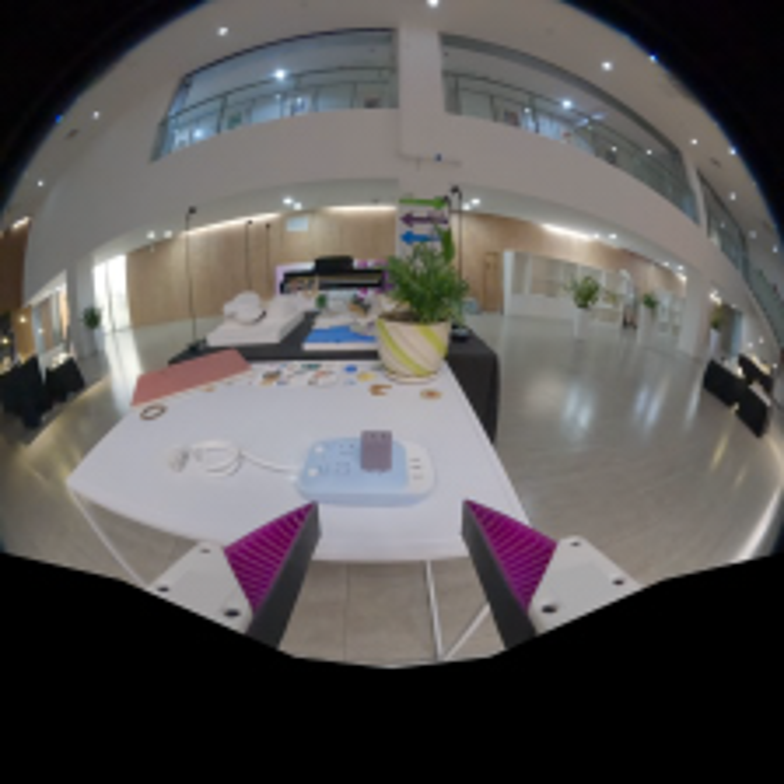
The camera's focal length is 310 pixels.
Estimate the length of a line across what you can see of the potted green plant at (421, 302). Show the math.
Actual span ≈ 15.4 cm
Endpoints: (390, 296), (458, 310)
Apparent span = √((458 − 390)² + (310 − 296)²) = 69 px
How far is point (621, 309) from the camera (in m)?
5.267
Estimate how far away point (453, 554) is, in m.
0.308
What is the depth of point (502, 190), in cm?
320.7
